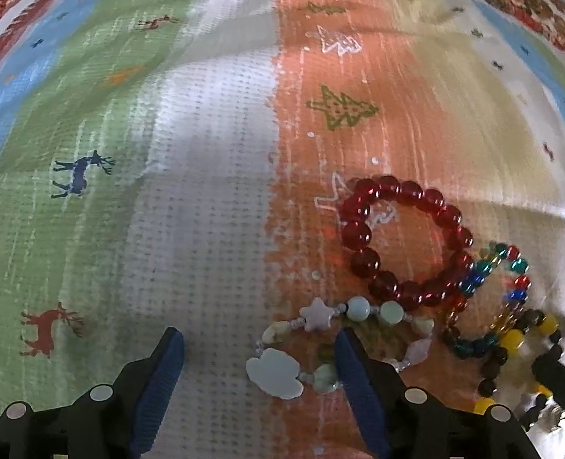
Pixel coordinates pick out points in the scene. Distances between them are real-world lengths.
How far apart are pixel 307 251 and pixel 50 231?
126 millimetres

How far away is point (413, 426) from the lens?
6.2 cm

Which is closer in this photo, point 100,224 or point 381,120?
point 100,224

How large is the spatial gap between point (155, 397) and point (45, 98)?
0.213 metres

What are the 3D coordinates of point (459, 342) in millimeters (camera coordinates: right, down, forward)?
(85, 51, 122)

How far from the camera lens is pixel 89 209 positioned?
129 millimetres

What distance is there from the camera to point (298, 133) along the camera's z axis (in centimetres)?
16.1

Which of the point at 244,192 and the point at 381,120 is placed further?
the point at 381,120

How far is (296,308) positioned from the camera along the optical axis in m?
0.123

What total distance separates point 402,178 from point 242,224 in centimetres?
8.8

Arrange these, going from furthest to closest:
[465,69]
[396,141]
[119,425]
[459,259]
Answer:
[465,69] → [396,141] → [459,259] → [119,425]

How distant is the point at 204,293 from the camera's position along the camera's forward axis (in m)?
0.120

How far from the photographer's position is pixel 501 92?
0.211m

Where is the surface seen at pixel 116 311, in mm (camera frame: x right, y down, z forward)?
(-68, 33, 112)

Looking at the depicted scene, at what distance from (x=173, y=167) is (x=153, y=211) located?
25mm

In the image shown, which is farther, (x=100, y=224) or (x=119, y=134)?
(x=119, y=134)

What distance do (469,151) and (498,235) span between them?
0.057 metres

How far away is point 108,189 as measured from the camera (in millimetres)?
134

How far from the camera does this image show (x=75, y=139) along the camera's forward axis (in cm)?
14.3

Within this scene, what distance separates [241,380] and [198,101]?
145 mm

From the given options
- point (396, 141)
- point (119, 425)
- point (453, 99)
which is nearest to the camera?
point (119, 425)

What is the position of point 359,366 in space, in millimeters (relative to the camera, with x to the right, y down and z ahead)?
(25, 43, 89)

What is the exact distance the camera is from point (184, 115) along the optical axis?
0.156 metres
